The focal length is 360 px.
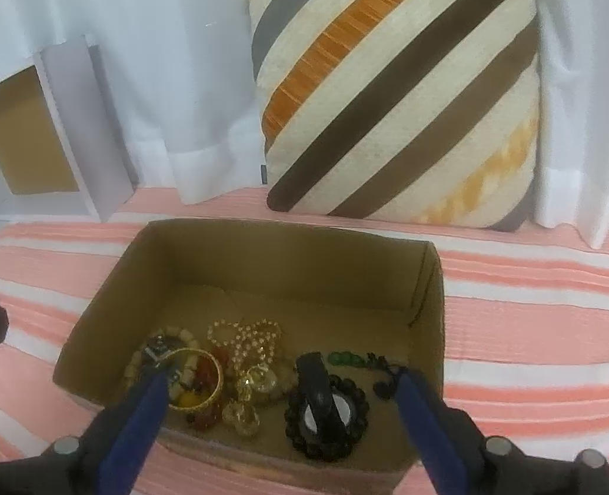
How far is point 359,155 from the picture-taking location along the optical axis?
0.43m

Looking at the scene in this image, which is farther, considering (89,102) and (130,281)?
(89,102)

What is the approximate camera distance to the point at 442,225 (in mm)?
467

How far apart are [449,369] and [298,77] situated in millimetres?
367

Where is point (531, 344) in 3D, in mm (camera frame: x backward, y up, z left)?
(-312, -95, -237)

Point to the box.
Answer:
(428, 300)

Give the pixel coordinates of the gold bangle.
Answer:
(196, 381)

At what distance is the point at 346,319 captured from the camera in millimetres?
358

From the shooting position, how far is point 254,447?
257 millimetres

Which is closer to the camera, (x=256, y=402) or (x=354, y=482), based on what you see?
(x=354, y=482)

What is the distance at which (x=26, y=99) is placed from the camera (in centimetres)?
51.9

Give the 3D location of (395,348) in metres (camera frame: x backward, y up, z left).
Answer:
(-0.325, -0.094, -0.087)

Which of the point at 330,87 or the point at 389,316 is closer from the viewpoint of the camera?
the point at 389,316

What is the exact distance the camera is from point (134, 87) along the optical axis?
511 mm

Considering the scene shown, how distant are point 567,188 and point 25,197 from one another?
1097 millimetres

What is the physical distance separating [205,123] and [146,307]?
0.28 meters

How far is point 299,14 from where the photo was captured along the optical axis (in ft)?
1.23

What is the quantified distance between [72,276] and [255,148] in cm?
33.9

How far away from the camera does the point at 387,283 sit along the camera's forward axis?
13.36 inches
